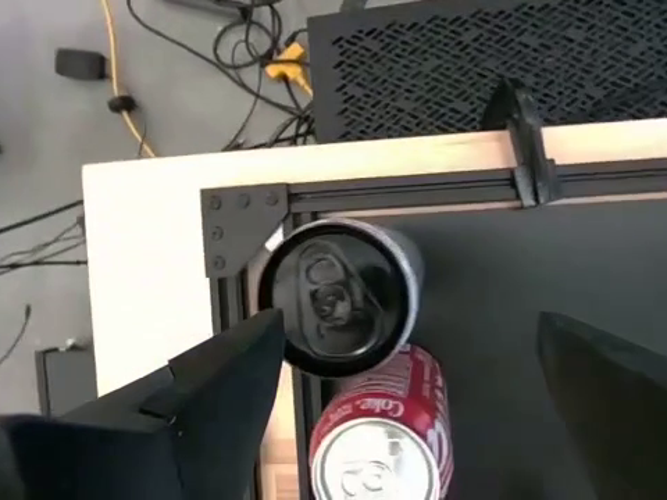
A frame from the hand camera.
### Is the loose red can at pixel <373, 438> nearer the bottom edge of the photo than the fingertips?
yes

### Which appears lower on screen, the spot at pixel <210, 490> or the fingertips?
the spot at pixel <210, 490>

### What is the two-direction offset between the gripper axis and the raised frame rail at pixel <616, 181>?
right: 5.6 inches, up: 0.1 inches

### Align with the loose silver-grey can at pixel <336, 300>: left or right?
left

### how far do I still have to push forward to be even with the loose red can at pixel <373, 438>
roughly 2.0 inches

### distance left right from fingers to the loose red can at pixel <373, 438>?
left: 0.3 inches

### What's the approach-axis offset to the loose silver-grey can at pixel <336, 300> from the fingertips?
roughly 1.6 inches

